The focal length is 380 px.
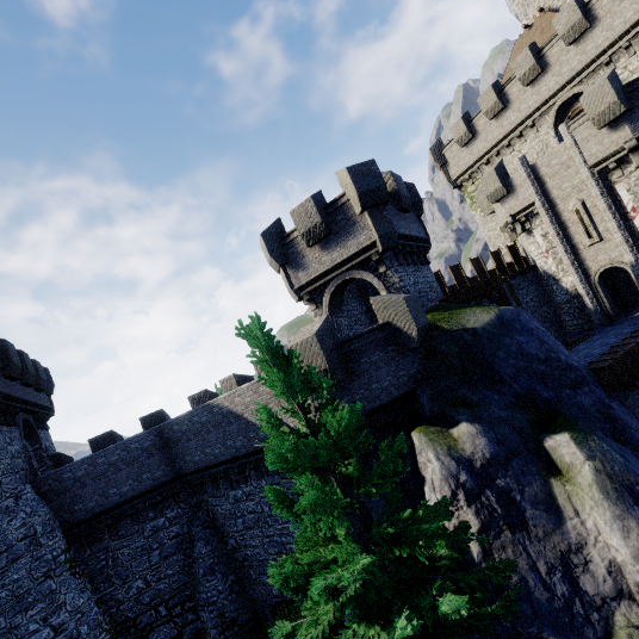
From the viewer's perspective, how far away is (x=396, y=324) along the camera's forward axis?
1336 centimetres

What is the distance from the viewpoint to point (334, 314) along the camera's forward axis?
1825 centimetres

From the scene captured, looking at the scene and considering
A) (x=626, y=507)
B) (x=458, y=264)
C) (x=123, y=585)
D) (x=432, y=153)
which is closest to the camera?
(x=626, y=507)

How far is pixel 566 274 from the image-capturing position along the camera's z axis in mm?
23005

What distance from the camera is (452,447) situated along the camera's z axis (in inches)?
447

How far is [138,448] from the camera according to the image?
18304 mm

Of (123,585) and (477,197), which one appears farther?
(477,197)

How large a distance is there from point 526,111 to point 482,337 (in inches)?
807

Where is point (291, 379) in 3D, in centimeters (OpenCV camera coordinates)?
(-61, 136, 852)

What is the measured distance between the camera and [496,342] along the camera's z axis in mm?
13762

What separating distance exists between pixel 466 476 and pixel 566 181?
1912cm

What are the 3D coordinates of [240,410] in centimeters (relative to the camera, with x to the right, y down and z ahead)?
(-319, 372, 1552)

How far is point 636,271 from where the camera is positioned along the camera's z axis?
1940 cm

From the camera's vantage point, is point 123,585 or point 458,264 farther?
point 458,264

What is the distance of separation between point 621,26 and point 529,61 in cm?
483

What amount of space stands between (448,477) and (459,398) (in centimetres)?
257

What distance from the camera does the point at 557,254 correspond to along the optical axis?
2313 centimetres

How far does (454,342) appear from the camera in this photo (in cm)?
1371

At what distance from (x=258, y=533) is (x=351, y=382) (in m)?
8.95

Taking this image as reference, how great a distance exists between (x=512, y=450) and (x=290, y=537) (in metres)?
9.77

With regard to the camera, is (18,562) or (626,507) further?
(18,562)

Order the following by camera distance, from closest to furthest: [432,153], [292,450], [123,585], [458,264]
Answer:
[292,450] < [123,585] < [458,264] < [432,153]

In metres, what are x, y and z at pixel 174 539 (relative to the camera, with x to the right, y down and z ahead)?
(-6.87, 10.51, 18.23)
